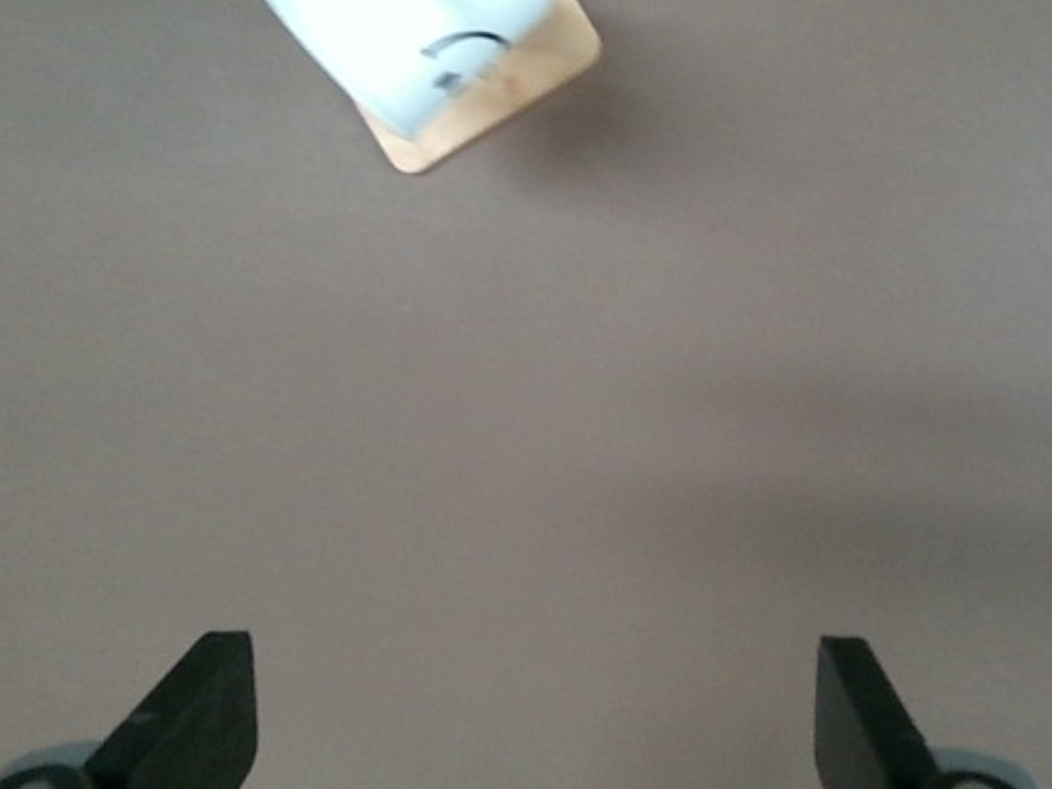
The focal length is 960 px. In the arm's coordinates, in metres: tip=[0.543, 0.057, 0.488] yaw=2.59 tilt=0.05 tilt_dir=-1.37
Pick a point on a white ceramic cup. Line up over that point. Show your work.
White ceramic cup: pixel (405, 50)
Where the gripper would land: (609, 379)
Offset right in the picture: about -0.067 m
Offset up in the picture: about 0.158 m
Picture right, in the arm's axes = (cos(yaw), sin(yaw)) = (cos(2.59), sin(2.59)) = (-0.852, 0.524)
Picture up, in the arm's axes = (-sin(yaw), cos(yaw)) = (-0.524, -0.852)
Move = offset right * picture right + offset up * picture up = -0.067 * (-0.852, 0.524) + 0.158 * (-0.524, -0.852) = (-0.026, -0.170) m
Goal = tip + move = (0.543, 0.057) + (-0.026, -0.170) = (0.517, -0.113) m
Length of the move = sqrt((-0.026)^2 + (-0.170)^2) = 0.172 m
Lined up before moving (within 0.02 m)? 0.172 >= 0.02, so no
